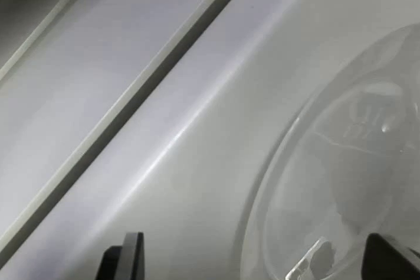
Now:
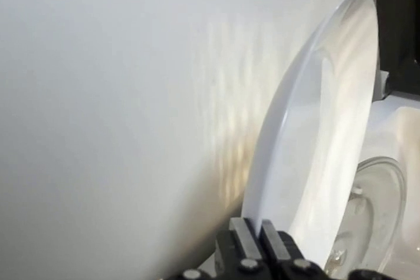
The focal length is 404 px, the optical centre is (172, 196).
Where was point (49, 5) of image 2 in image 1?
out of view
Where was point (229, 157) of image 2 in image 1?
out of view
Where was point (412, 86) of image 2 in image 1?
out of view
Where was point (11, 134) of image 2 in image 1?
out of view
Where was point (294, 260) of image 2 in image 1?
on the gripper
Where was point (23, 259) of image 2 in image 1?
out of view
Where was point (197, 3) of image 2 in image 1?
out of view
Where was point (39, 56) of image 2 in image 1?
out of view
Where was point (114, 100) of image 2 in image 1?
out of view
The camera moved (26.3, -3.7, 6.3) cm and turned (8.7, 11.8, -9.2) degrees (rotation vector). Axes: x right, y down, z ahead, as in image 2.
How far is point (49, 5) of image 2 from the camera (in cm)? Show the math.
Match in image 1: out of view, so can't triangulate
Estimated depth ≈ 21.5 cm
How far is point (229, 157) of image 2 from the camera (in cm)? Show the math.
Match in image 1: out of view, so can't triangulate
Estimated depth ≈ 35.3 cm
